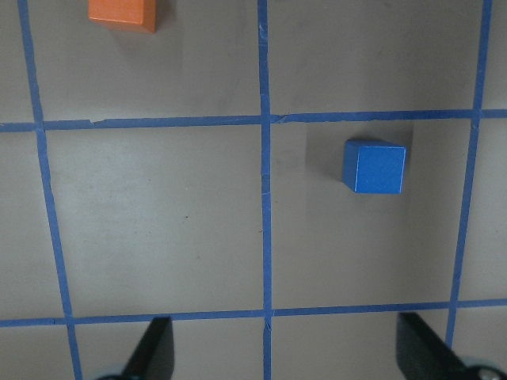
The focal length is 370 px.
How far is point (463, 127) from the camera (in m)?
0.415
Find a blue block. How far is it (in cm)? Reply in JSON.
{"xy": [374, 162], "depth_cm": 36.9}
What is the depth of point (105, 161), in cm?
40.9
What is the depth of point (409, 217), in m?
0.438
